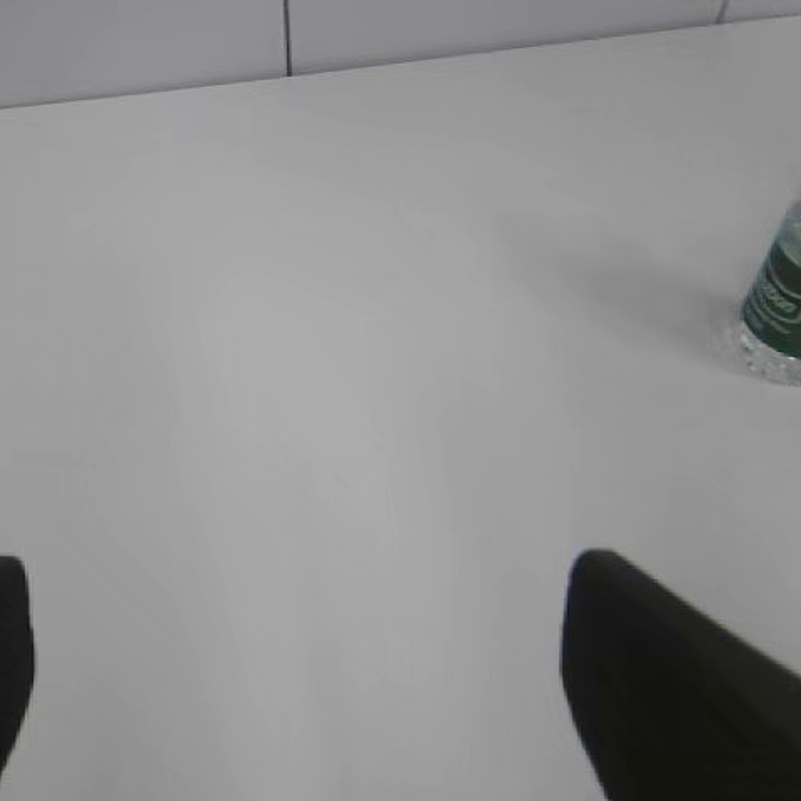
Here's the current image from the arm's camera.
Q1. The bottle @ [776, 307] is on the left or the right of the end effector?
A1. Right.

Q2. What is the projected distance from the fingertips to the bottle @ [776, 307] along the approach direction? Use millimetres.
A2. About 316 mm along the axis.

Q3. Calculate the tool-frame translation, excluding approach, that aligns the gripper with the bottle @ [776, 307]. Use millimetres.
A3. Move the gripper 253 mm to the right and 47 mm down.

